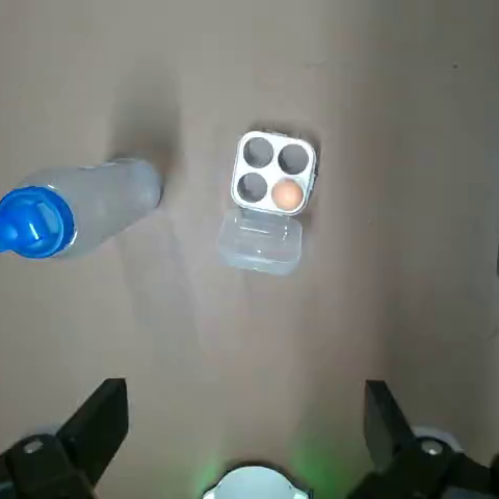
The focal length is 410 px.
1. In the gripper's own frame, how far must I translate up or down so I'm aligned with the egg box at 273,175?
108 mm up.
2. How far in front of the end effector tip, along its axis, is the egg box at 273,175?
~404 mm.
